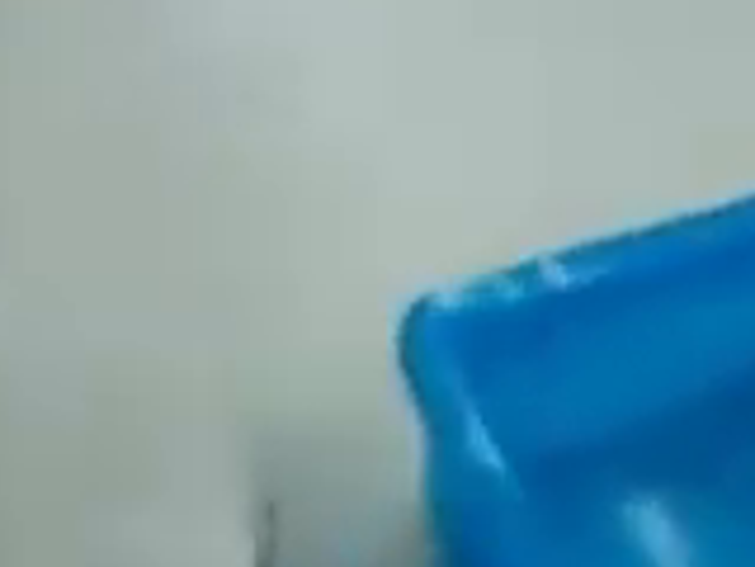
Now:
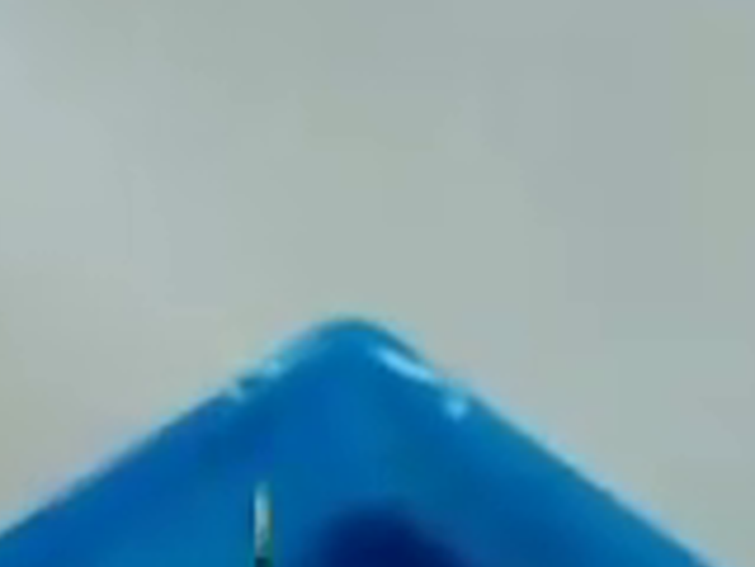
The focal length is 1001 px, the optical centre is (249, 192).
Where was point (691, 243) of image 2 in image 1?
out of view
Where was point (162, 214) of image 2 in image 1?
[619, 16]
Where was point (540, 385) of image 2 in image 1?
out of view
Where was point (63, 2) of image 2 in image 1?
out of view
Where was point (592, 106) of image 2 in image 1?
out of view
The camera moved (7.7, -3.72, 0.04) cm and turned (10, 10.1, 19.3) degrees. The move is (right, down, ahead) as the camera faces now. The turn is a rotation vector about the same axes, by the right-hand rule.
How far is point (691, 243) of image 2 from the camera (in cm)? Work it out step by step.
Match in image 1: out of view, so can't triangulate
Depth by eye ≈ 26.1 cm
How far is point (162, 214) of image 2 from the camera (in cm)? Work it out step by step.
Match in image 1: (619, 16)
Lens distortion: too large to triangulate
Depth by eye ≈ 32.8 cm
